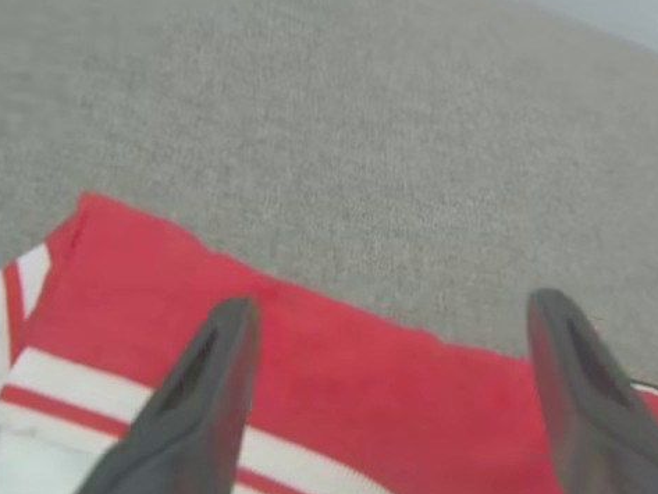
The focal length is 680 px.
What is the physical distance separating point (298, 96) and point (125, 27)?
6.5 centimetres

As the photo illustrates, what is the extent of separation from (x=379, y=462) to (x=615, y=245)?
0.146 meters

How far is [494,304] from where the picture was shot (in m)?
0.223

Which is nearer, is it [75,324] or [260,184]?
[75,324]

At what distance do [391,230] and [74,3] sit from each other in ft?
0.459

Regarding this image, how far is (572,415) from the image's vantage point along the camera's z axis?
3.14 inches

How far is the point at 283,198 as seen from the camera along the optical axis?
22.5 cm

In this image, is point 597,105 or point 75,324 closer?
point 75,324

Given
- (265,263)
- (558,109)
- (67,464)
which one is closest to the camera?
(67,464)

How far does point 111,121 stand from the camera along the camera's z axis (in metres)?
0.225

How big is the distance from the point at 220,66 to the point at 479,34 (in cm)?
14.6

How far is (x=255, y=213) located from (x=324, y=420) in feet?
0.241

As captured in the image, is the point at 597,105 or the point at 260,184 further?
the point at 597,105

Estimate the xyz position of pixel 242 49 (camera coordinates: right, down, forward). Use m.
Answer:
(-0.032, -0.076, 0.268)

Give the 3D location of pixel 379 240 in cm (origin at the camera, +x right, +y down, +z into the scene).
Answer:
(1.7, -0.3, 22.5)

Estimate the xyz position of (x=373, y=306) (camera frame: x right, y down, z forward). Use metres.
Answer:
(0.014, 0.018, 0.208)

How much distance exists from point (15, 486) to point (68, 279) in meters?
0.049

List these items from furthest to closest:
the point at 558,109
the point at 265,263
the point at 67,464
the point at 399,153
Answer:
the point at 558,109 → the point at 399,153 → the point at 265,263 → the point at 67,464

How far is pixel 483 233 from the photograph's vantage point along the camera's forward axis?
0.793 feet

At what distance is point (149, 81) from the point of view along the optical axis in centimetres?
24.1

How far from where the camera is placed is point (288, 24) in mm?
289

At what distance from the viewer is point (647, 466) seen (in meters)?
0.068

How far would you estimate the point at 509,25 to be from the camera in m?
0.355
